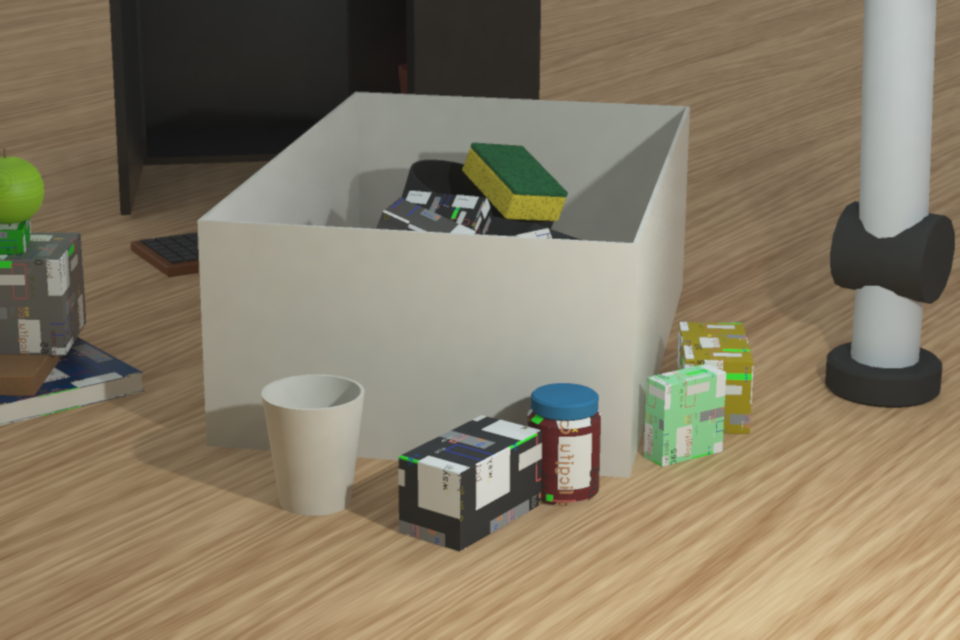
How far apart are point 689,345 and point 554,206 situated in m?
0.296

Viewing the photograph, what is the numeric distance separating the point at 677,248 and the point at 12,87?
65.85 inches

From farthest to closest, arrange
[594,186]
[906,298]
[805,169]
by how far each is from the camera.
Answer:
[805,169] > [594,186] > [906,298]

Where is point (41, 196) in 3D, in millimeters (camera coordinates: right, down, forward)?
(-439, -124, 1930)

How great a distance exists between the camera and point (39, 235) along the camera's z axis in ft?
6.526

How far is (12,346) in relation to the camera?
76.10 inches

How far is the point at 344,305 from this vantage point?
5.736 feet

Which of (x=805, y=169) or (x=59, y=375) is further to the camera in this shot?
(x=805, y=169)

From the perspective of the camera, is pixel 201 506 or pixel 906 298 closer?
pixel 201 506

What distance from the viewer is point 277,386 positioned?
1686 mm

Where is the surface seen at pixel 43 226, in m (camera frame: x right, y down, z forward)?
(-0.578, -0.124, 2.552)

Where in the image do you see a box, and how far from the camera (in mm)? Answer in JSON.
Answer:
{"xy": [684, 414], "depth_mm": 1772}

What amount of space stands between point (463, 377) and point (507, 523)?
6.38 inches

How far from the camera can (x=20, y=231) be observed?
1.914 m

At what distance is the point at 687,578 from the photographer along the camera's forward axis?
1552 mm

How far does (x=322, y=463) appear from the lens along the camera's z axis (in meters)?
1.644

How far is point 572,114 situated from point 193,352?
537 millimetres

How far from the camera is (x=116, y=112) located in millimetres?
2556
